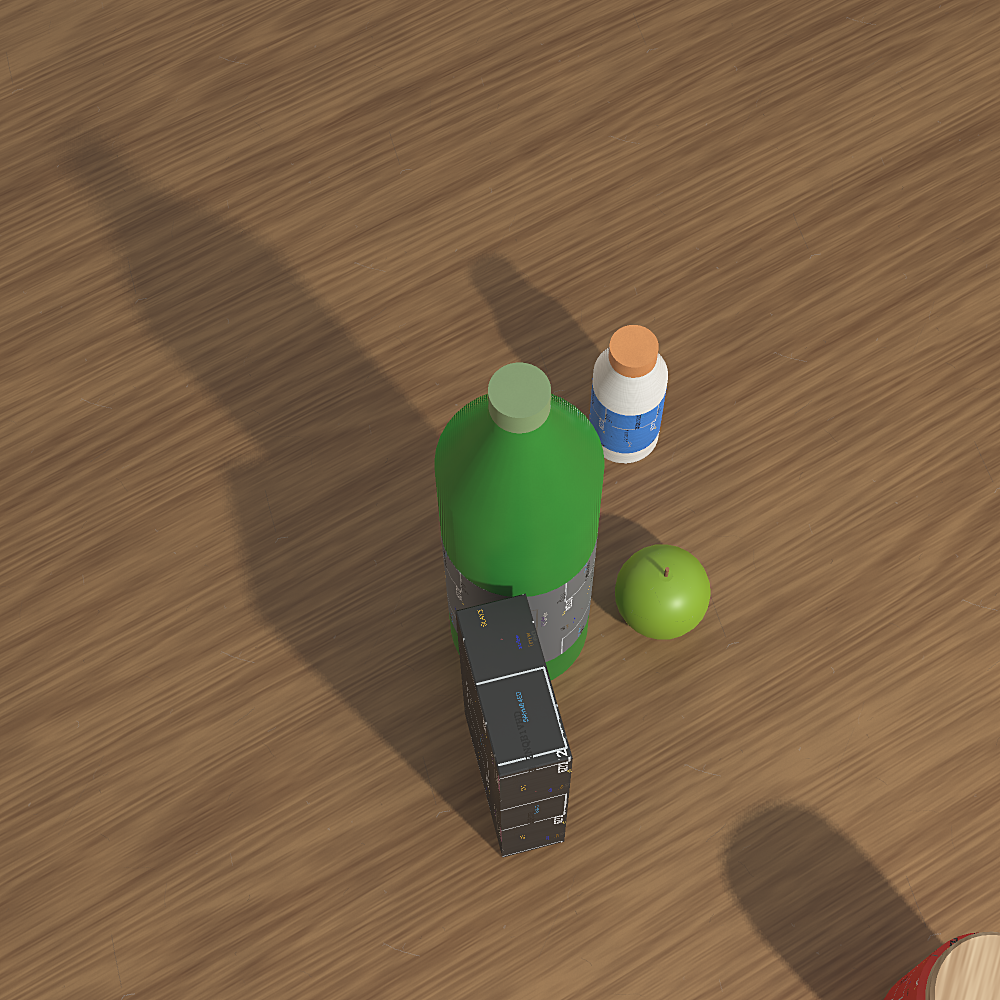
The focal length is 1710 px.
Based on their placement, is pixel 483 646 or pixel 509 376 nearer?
pixel 509 376

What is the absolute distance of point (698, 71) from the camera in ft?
4.192

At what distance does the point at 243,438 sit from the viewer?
1.153 m

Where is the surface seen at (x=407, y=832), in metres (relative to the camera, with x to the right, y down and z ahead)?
(-0.056, 0.202, 1.039)

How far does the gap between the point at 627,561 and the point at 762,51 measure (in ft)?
1.470

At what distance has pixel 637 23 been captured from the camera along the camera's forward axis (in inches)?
51.08

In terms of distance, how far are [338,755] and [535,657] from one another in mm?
217

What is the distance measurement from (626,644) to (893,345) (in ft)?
0.948

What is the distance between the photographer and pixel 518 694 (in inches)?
34.90

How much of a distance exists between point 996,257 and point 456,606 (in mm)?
486

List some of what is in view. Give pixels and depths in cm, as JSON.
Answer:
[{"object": "box", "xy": [514, 724], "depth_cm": 88.0}]

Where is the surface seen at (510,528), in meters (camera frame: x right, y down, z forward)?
(0.005, 0.014, 0.862)

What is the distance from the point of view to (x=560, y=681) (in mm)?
1078

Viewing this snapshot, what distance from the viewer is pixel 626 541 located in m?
1.118

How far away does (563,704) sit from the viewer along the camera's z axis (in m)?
1.072

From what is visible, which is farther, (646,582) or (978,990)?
(646,582)

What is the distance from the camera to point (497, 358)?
46.32 inches

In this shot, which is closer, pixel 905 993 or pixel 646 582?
pixel 905 993
